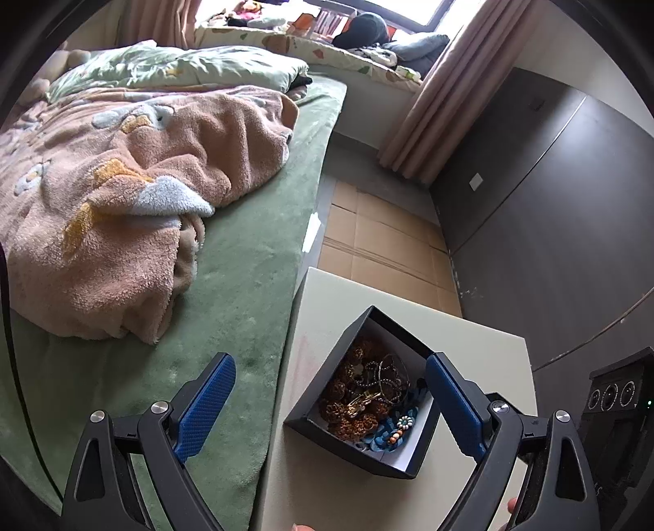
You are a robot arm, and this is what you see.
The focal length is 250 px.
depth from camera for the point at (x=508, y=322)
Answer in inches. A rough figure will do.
30 in.
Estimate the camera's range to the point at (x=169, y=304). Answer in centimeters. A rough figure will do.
20 cm.
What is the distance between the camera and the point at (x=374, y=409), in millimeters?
199 mm.
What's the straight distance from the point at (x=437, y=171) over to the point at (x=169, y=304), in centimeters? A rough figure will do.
171 cm.
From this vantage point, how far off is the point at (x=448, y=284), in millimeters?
1105 mm.
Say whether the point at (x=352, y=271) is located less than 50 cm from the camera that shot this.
No.
